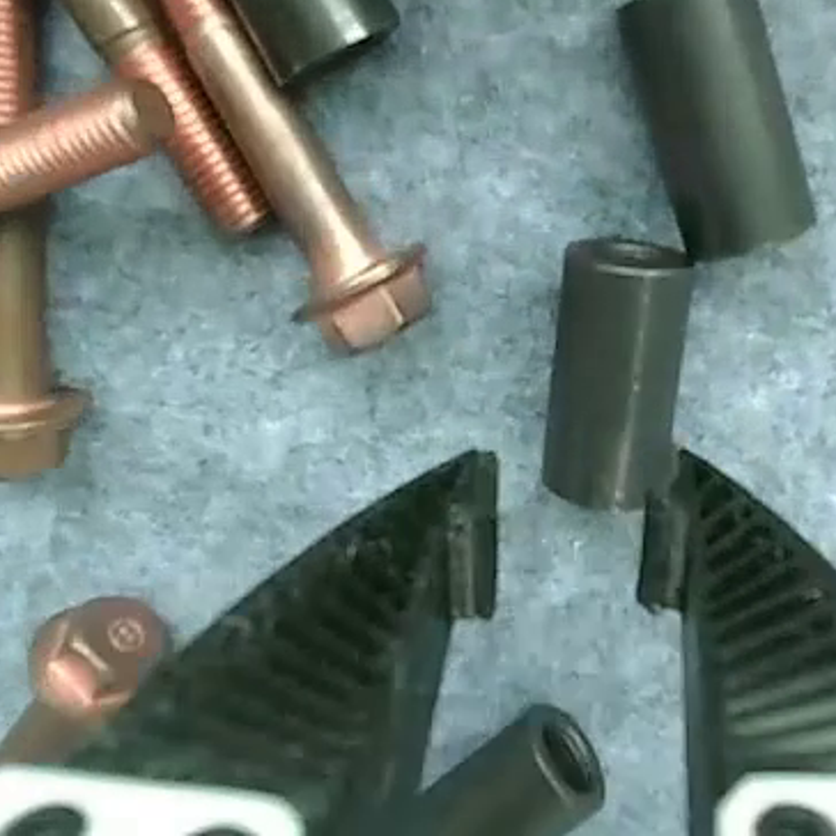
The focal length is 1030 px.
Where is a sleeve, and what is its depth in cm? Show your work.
Pixel: (616, 370)
Endpoints: (603, 509), (631, 240)
Apparent size = √((631 − 603)² + (509 − 240)²) = 270 px
Physical size ≈ 3.6 cm
Depth = focal length × physical size / apparent size = 1030 × 3.6 / 270 = 13.7 cm
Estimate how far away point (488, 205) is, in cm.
14.5
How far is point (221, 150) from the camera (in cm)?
13.9
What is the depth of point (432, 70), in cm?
14.1
